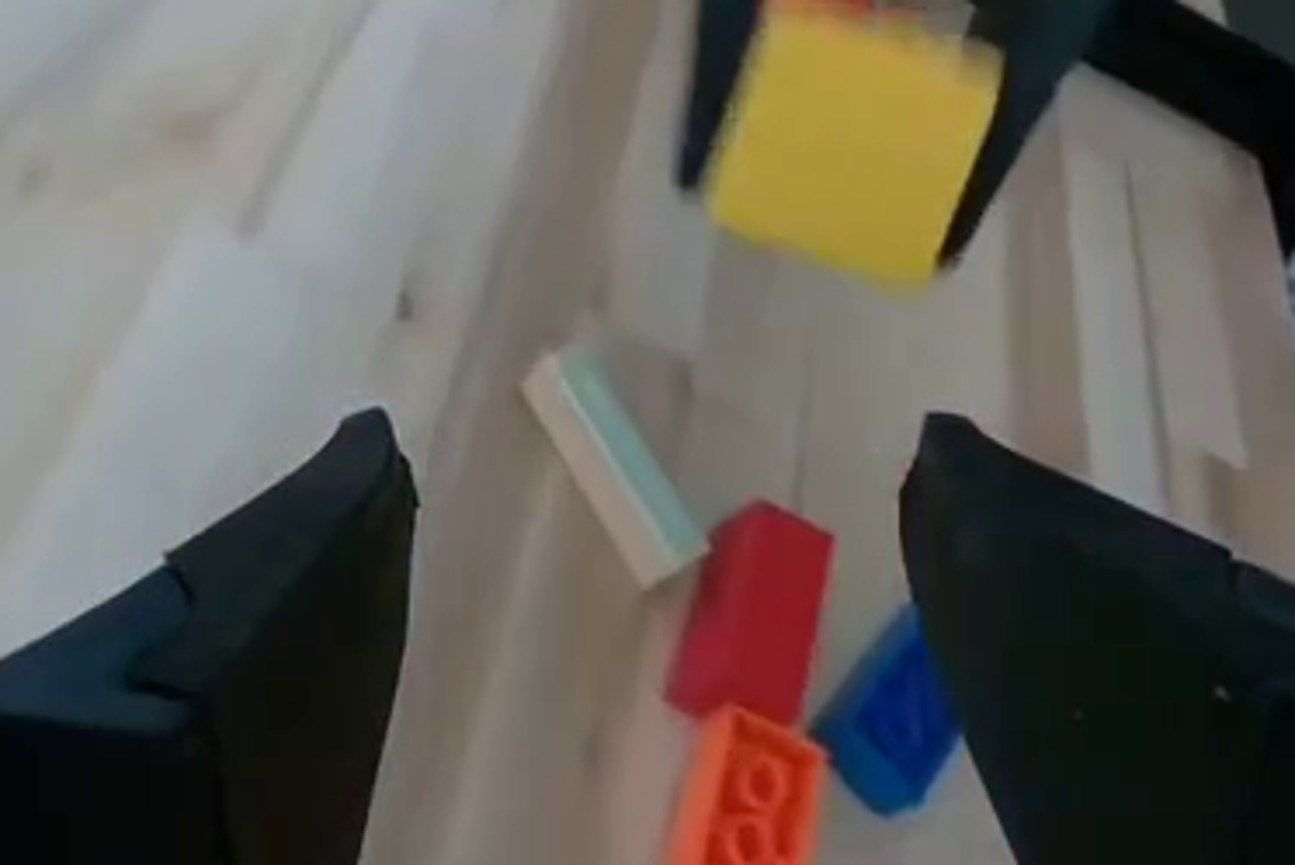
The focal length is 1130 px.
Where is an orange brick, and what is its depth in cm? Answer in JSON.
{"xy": [751, 804], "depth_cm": 29.5}
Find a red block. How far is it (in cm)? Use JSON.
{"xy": [741, 665], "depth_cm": 30.8}
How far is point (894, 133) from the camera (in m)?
0.148
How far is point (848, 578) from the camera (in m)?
0.374
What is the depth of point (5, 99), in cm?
34.6
